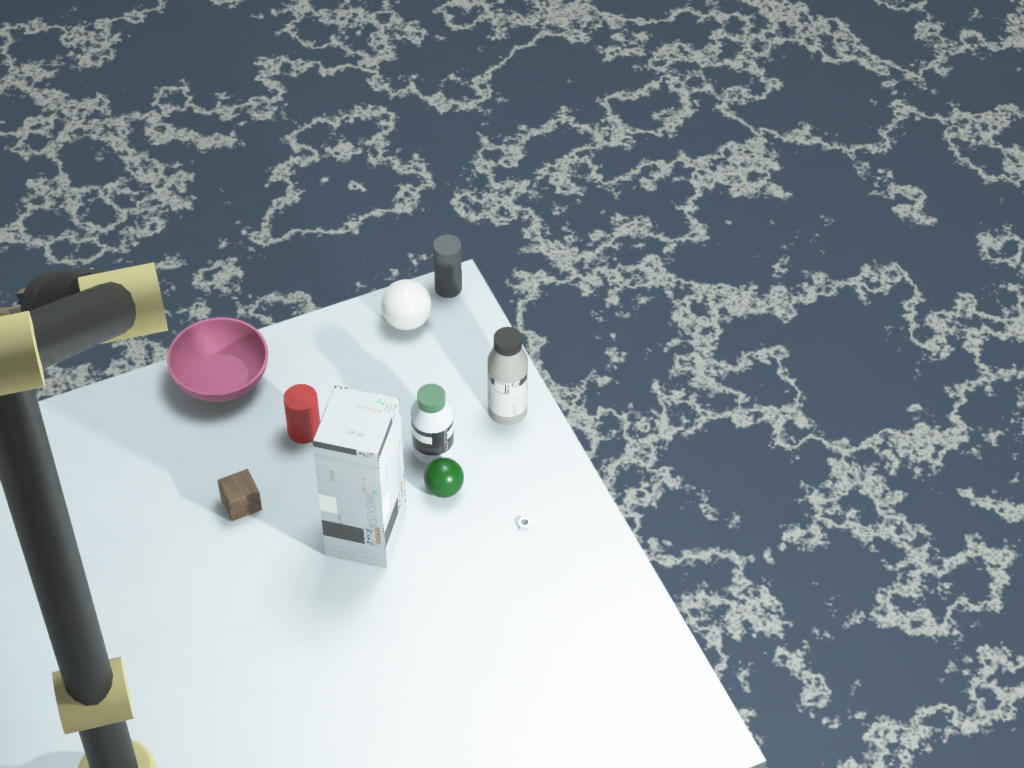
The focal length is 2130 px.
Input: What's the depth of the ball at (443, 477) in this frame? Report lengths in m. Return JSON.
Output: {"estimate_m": 2.22}
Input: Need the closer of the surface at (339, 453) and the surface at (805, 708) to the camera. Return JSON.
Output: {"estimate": "surface at (339, 453)"}
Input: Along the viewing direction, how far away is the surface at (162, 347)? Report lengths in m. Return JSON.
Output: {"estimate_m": 3.47}
